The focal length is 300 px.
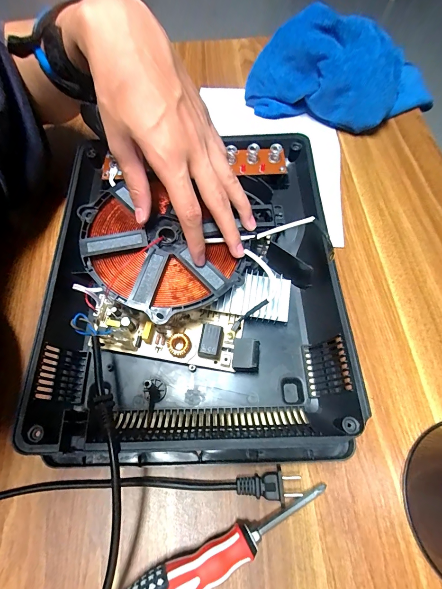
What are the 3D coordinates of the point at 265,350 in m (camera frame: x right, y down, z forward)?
(0.042, 0.056, 0.286)

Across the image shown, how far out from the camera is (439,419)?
0.277m

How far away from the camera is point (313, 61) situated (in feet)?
1.401

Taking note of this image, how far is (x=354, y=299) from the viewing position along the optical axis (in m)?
0.335

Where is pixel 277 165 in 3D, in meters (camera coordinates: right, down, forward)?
(0.063, -0.144, 0.353)

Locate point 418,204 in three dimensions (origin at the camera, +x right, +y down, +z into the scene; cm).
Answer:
(24.6, -11.0, 39.2)

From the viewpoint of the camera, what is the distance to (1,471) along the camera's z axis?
249 millimetres

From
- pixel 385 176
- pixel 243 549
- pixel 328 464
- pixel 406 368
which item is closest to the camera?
pixel 243 549

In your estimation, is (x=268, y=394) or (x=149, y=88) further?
(x=268, y=394)

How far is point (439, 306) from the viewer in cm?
33.1

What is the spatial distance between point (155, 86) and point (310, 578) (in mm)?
392

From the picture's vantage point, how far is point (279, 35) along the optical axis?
443 millimetres

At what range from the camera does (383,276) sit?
0.349 metres

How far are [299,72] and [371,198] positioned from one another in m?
0.202

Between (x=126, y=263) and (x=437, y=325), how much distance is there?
329 mm

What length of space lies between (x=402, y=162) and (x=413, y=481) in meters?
0.391

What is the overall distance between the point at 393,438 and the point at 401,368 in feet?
0.227

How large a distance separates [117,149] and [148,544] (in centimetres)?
32.8

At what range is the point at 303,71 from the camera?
433mm

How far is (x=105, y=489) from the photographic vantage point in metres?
0.242

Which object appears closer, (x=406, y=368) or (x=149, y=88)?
(x=149, y=88)

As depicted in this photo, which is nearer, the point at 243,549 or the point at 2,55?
the point at 243,549

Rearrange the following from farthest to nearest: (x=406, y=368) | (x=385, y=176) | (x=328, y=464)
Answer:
(x=385, y=176) > (x=406, y=368) > (x=328, y=464)
